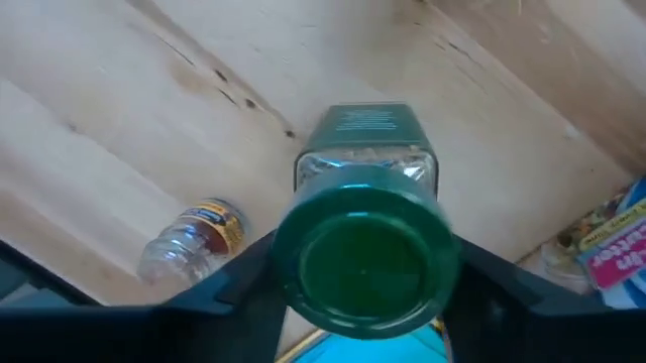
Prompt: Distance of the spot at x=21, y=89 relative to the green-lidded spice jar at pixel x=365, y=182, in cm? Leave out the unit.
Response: 24.6

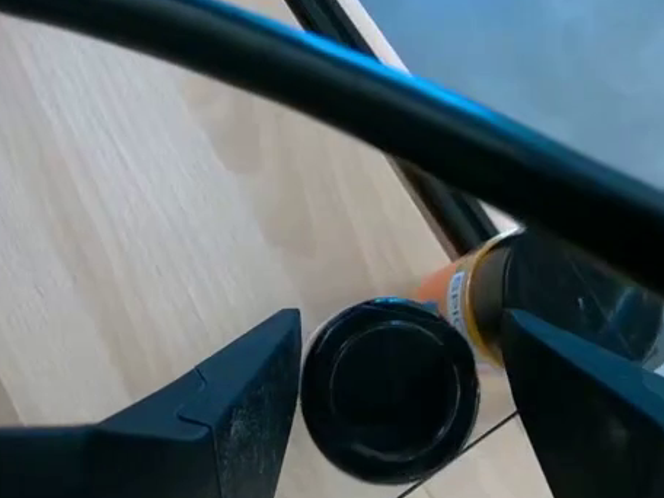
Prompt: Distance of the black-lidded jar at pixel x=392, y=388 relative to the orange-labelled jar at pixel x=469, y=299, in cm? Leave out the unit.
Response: 3.6

